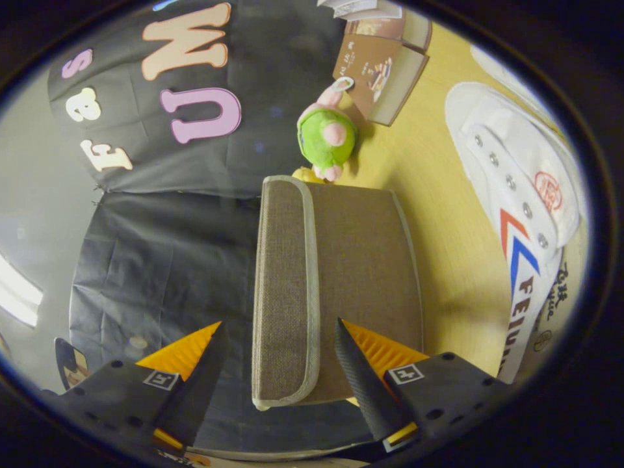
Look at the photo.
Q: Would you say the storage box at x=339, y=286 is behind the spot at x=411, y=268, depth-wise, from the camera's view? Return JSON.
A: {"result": false}
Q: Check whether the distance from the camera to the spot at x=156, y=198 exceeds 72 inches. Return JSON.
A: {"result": false}
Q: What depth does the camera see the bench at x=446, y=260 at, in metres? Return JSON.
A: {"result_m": 0.185}
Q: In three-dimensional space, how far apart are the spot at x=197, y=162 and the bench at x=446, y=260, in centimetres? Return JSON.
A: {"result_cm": 101.8}
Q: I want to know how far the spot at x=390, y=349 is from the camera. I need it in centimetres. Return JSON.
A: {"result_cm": 9.9}
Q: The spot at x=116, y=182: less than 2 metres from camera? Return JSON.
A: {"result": true}
